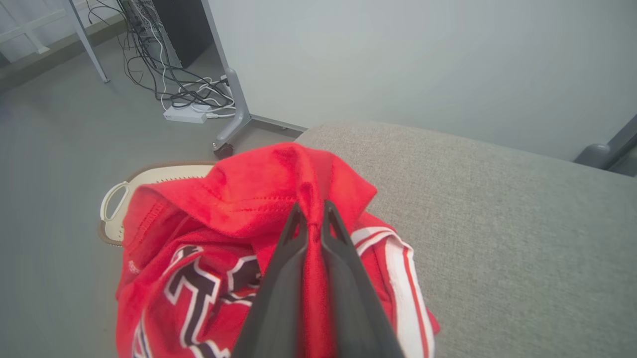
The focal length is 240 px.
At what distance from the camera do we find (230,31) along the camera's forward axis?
0.668m

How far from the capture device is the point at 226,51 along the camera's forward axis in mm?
727

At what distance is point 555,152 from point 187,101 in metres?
1.319

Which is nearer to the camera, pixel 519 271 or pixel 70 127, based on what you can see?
pixel 519 271

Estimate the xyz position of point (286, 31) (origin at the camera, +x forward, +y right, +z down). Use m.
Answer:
(0.596, -0.076, -0.392)

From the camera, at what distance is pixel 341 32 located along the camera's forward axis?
21.17 inches

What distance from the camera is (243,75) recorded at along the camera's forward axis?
30.41 inches

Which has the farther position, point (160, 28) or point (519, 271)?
point (160, 28)

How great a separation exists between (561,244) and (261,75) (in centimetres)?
76.8

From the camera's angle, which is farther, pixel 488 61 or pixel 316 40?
pixel 316 40

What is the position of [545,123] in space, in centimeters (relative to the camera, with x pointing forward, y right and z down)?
(47.7, 46.2, -13.5)

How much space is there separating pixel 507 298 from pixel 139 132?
130.1 cm

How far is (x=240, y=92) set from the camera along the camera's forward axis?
82.5cm

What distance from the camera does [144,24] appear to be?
3.567 feet

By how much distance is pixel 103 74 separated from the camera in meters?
1.356

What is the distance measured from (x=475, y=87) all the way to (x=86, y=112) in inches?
64.75

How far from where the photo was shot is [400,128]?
1.162ft
